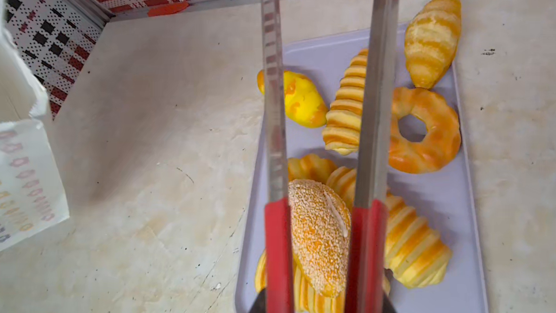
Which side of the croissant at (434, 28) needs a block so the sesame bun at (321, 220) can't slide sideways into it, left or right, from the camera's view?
Left

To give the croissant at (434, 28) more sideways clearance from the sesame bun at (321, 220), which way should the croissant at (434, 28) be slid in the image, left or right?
Right

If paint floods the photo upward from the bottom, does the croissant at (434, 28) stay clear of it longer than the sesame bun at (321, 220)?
Yes

